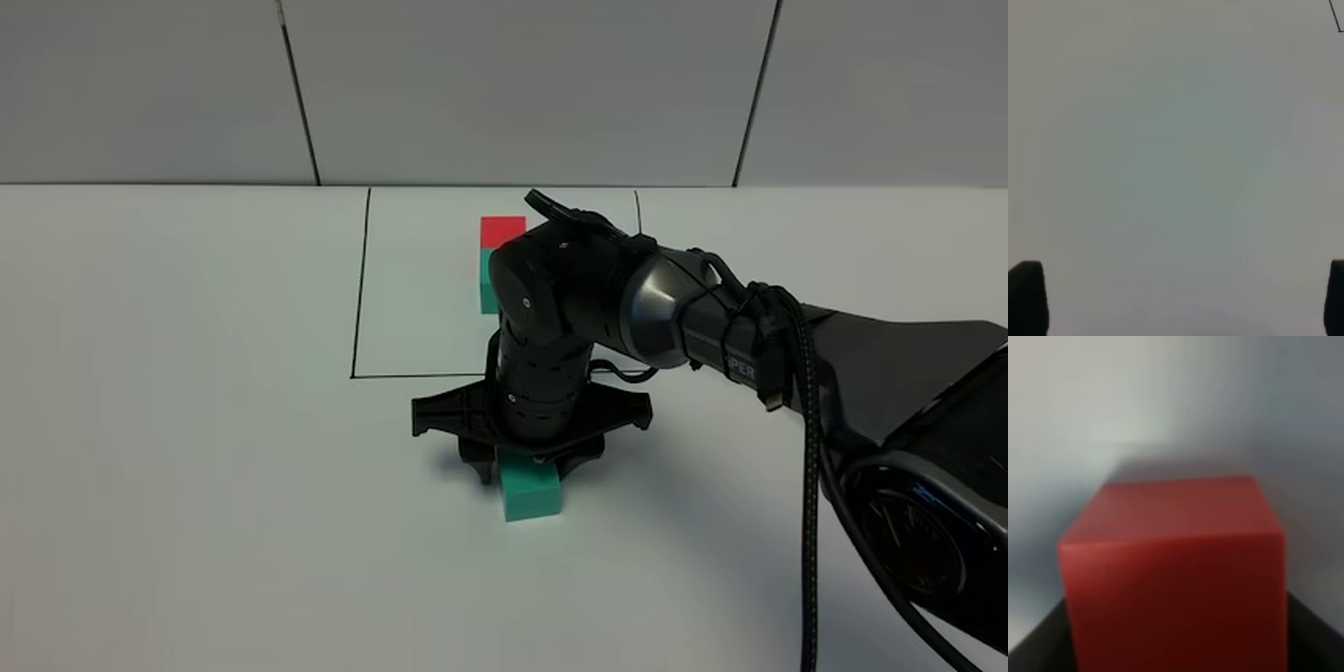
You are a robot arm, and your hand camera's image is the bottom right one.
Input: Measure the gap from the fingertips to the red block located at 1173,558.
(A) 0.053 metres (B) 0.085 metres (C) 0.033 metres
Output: (A)
